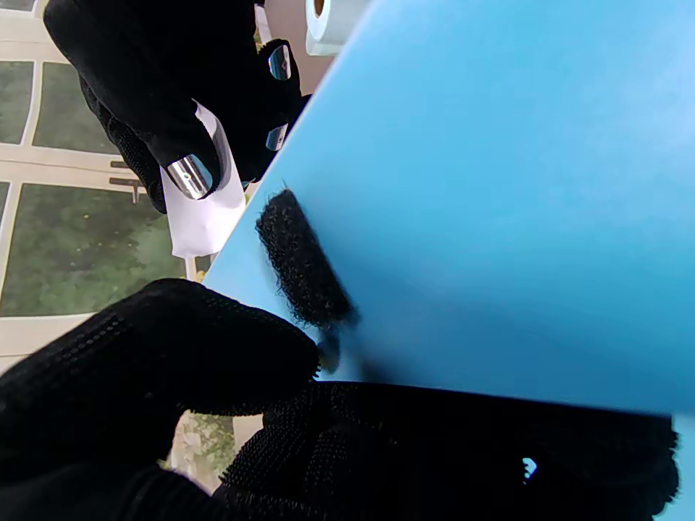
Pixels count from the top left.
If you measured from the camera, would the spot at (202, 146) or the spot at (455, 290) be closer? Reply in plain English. The spot at (455, 290) is the nearer one.
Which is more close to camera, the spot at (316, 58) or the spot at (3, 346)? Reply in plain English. It looks like the spot at (3, 346) is nearer.
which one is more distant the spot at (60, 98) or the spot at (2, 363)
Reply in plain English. The spot at (60, 98) is the farther one.
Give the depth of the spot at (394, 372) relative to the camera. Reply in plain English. About 7.9 cm from the camera.
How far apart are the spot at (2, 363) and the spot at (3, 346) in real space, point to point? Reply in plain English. The distance is about 1.9 cm.
